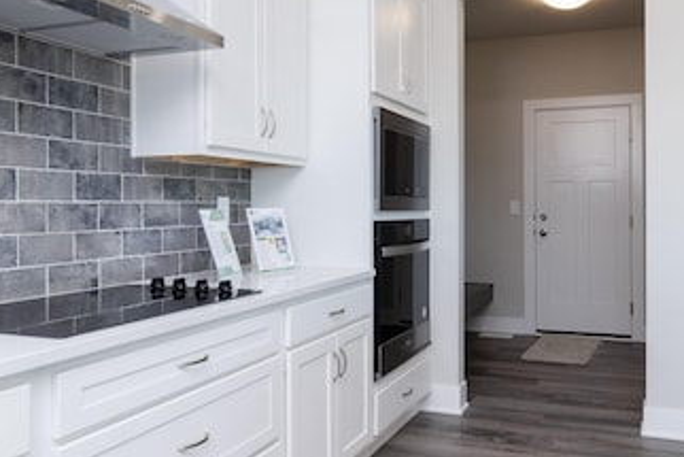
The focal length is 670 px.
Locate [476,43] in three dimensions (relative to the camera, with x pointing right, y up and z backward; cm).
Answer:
(122, 167, -588)

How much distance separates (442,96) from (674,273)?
1.53 meters

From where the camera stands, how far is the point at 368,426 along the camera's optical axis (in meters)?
2.84

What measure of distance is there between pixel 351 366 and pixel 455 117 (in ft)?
5.32

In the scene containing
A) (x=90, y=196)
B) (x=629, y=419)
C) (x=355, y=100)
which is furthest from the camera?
(x=629, y=419)

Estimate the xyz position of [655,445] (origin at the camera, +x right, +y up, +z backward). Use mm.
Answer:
(1514, -1043, -3128)

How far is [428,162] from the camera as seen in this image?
3637mm

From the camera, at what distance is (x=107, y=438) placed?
4.98ft

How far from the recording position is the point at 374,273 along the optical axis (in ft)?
9.47

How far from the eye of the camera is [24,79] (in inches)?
78.9

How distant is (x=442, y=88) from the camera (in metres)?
3.67

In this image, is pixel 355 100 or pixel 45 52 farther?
pixel 355 100

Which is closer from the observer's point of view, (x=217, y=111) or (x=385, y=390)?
(x=217, y=111)

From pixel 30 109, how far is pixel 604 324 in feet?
16.0

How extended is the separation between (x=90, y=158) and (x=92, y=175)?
0.06 metres

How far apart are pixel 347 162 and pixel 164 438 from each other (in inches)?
61.6

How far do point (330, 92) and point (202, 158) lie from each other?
2.34 feet

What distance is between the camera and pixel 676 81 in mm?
3215

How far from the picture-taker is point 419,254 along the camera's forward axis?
11.3ft

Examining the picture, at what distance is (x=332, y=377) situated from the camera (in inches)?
99.8

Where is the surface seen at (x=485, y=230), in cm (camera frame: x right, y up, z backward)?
(132, -2, -598)

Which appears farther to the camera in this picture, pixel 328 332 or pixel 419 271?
pixel 419 271

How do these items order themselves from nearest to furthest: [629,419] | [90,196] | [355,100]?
1. [90,196]
2. [355,100]
3. [629,419]
